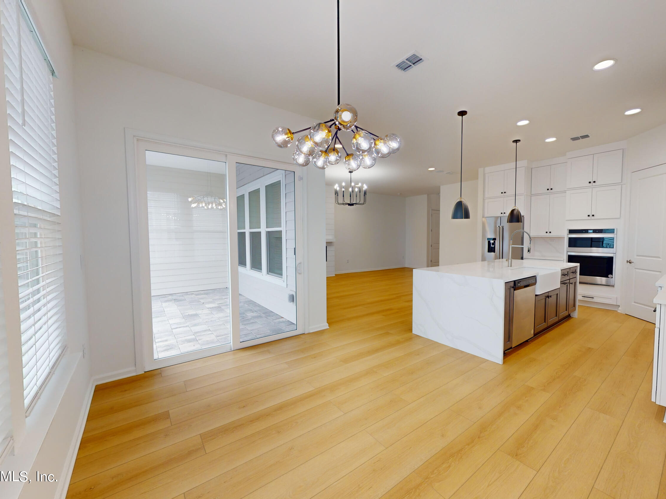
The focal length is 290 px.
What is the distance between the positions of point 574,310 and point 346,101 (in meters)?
4.51

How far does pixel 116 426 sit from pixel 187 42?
2.87m

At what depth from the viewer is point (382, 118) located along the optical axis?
12.2 ft

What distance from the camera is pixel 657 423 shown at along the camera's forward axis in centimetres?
174

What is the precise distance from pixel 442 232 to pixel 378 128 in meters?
4.91

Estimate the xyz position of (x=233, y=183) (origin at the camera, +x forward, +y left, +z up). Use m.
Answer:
(3.37, 1.03, 0.72)

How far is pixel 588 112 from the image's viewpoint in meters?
3.22

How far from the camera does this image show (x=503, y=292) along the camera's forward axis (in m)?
2.69

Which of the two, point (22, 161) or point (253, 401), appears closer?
point (22, 161)

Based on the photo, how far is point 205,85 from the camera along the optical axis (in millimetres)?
3166

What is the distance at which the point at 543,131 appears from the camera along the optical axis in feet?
12.7

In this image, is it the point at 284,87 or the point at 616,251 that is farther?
the point at 616,251

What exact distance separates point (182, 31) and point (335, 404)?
3054 mm

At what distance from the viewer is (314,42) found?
2360mm

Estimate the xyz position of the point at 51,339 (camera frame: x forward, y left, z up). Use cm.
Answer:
(180, 148, -49)

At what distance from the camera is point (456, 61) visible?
2.46 meters

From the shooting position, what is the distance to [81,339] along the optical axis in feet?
8.18

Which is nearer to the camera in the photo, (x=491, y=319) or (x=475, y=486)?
(x=475, y=486)

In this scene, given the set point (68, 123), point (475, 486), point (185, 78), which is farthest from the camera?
point (185, 78)

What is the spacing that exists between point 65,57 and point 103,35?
34 cm

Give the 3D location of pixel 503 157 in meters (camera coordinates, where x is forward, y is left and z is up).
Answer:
(5.27, -3.34, 1.78)

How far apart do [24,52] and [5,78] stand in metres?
0.42

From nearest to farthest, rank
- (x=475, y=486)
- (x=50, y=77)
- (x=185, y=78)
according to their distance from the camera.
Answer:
1. (x=475, y=486)
2. (x=50, y=77)
3. (x=185, y=78)
